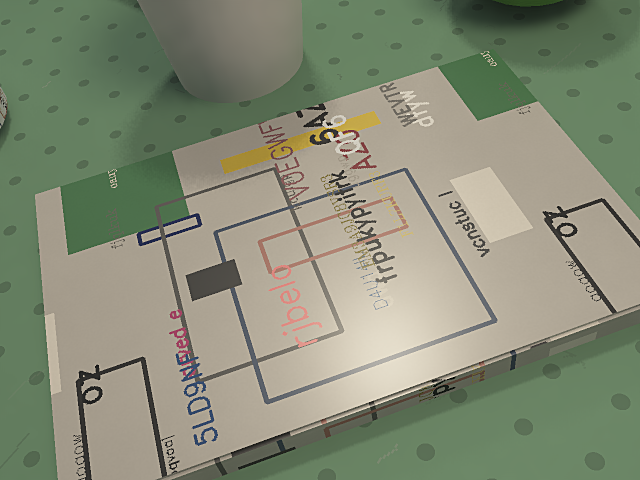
What's the range from the camera to the spot at pixel (377, 91)?
[a] 11in
[b] 6in
-> [a]
Is it the spot at pixel (402, 105) or the spot at pixel (231, 255) that's closer to the camera?
[a] the spot at pixel (402, 105)
[b] the spot at pixel (231, 255)
-> [b]
Depth estimate for the spot at pixel (523, 212), please.
[a] 19in
[b] 9in
-> [b]
Is distance camera to the spot at pixel (508, 413) smaller than 4in?
[a] No
[b] Yes
-> [a]
Next, the distance between the spot at pixel (508, 413) and the spot at pixel (231, 255).
[a] 4in
[b] 2in
-> [a]
